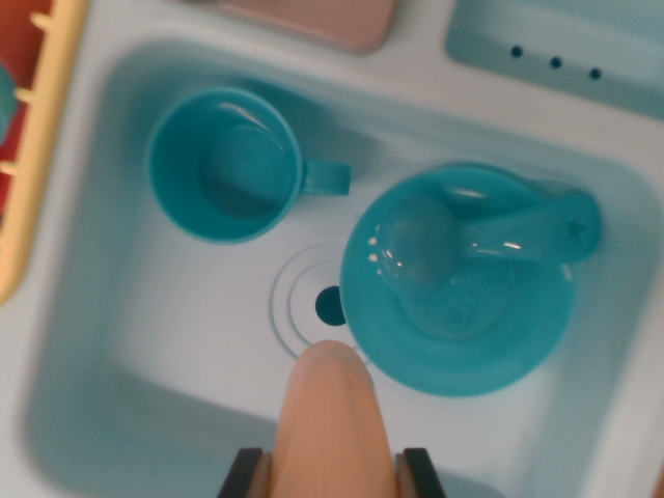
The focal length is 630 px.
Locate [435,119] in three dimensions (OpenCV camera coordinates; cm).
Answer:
(3.5, -4.9, 22.8)

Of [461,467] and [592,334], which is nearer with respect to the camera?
[592,334]

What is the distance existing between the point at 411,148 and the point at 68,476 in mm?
188

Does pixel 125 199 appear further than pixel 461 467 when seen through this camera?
No

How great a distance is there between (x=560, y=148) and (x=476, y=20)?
0.07m

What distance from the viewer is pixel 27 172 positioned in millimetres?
215

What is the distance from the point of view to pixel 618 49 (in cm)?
25.1

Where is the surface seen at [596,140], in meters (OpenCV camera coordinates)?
(0.087, -0.039, 0.215)

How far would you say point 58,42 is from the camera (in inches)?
8.31

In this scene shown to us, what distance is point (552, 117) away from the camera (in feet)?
0.70

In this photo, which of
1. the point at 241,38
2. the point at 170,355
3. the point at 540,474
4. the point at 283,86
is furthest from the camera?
the point at 170,355

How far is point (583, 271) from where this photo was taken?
0.864 ft

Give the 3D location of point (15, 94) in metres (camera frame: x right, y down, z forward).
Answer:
(-0.108, -0.054, 0.215)

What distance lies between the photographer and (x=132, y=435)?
277 mm

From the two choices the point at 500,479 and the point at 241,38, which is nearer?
the point at 241,38

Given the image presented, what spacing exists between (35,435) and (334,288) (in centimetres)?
13.1

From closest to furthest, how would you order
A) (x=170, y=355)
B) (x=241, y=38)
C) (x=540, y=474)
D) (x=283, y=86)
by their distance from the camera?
(x=241, y=38), (x=283, y=86), (x=540, y=474), (x=170, y=355)

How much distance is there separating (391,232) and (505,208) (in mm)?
53

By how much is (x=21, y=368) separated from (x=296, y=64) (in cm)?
14.5

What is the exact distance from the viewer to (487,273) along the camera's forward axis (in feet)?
0.89

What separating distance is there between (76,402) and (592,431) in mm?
203

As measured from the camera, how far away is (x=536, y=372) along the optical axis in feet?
0.90

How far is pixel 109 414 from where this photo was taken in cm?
27.9
